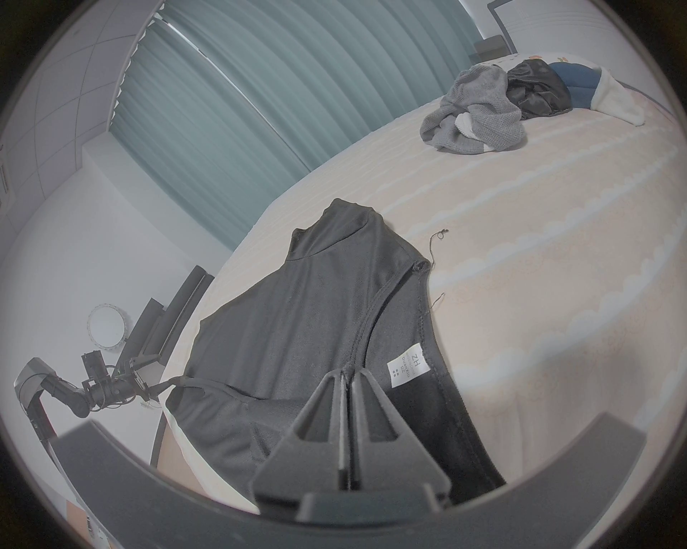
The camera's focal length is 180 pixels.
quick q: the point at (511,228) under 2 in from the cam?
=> No
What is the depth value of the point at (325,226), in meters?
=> 0.331
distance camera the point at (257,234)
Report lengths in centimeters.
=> 82.8
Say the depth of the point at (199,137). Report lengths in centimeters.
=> 119.0
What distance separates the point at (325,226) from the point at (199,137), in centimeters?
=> 195.8
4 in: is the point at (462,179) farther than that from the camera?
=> Yes
